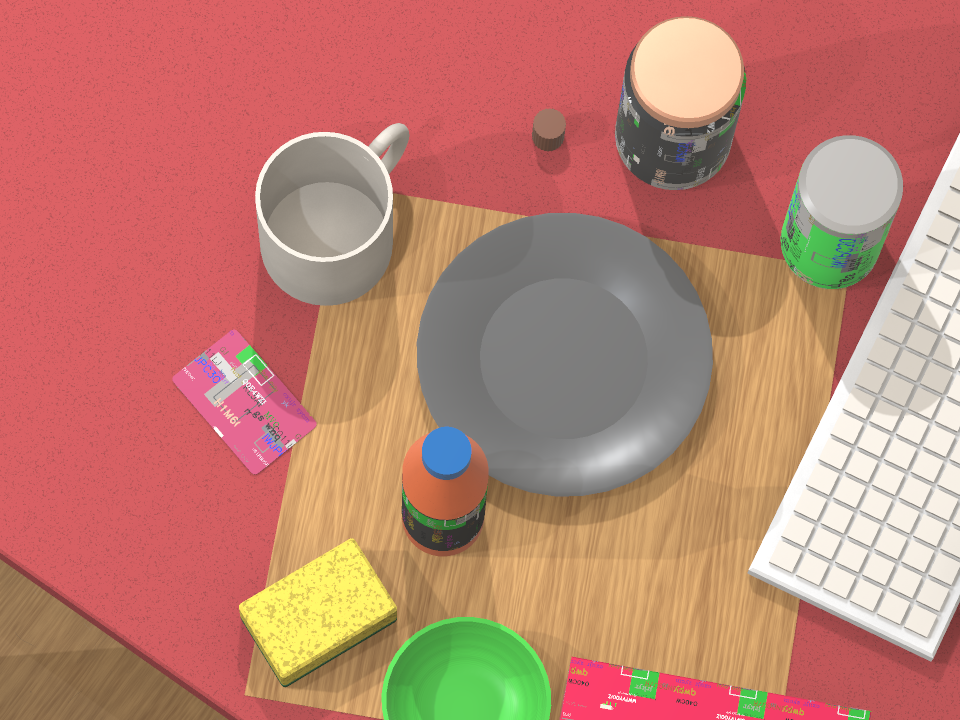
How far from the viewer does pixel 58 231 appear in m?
2.428

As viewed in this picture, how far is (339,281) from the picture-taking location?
2.371 meters

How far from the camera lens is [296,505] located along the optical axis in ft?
7.800

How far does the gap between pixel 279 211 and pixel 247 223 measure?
0.023 meters

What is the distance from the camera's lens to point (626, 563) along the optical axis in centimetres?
237.2

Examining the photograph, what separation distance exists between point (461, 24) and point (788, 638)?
1.543 ft

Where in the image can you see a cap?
(548, 129)

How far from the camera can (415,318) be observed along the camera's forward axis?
241.6 centimetres

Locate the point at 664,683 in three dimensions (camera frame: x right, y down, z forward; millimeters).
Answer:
(114, 200, 2272)

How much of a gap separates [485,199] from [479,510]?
0.804ft

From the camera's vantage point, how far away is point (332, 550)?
233.7 cm

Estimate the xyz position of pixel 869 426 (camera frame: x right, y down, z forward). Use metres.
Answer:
(0.252, 0.043, 2.384)

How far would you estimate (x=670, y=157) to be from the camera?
2.381 meters

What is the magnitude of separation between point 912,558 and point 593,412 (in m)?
0.226

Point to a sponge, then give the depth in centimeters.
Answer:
(318, 612), 232.4 centimeters

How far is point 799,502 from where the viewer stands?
7.770 feet
